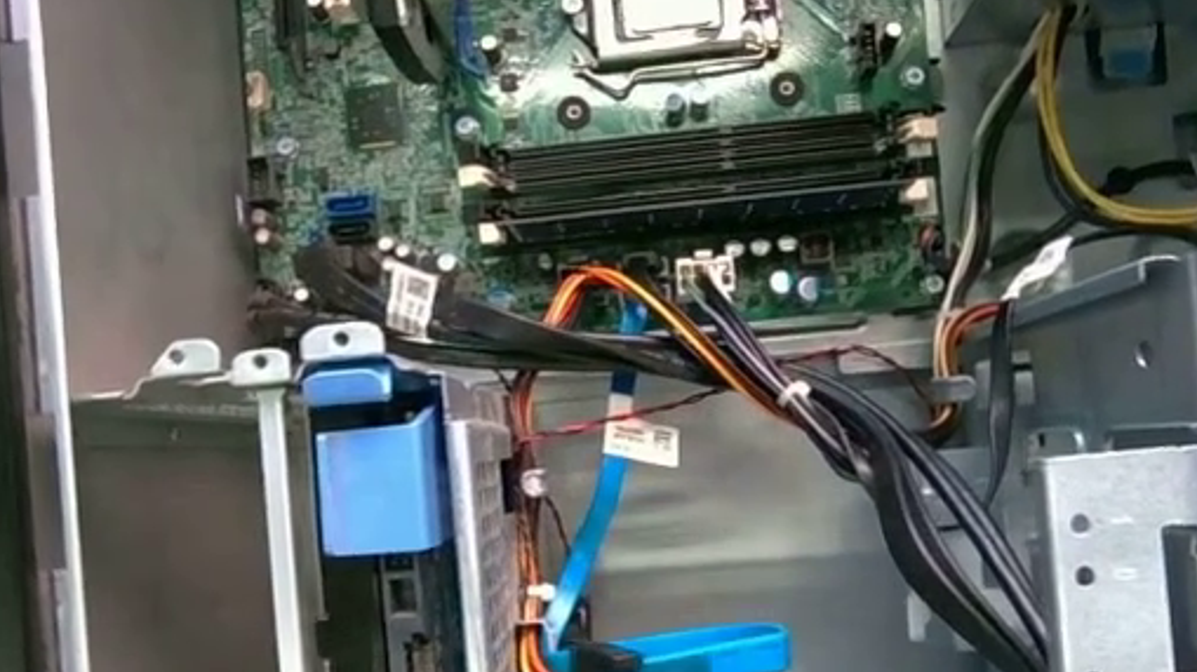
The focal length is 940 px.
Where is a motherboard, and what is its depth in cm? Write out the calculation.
Pixel: (520, 76)
Endpoints: (248, 97), (939, 97)
Size in the image = 939 - 248 = 691 px
True size ≈ 24.3 cm
Depth = focal length * true size / size in the image = 940 * 24.3 / 691 = 33.1 cm
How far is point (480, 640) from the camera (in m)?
0.20
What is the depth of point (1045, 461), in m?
0.18
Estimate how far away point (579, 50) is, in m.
0.33
